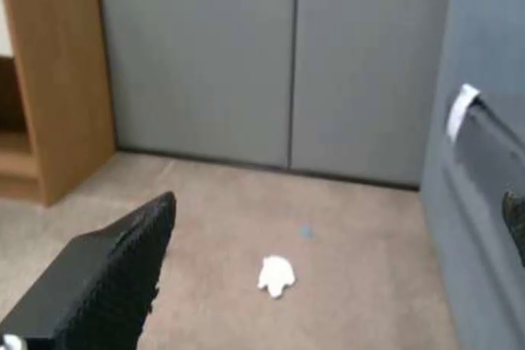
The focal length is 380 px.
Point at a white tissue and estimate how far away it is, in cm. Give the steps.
Position in the image: (276, 276)
Endpoints: (259, 273), (294, 281)
Span in pixels = √((294 - 259)² + (281 - 273)²) = 36 px
Actual span ≈ 7.4 cm
Depth = focal length × actual span / span in pixels = 380 × 7.4 / 36 = 78.1 cm
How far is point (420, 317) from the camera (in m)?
0.708
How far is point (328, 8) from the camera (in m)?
0.986
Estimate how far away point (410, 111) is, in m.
1.046
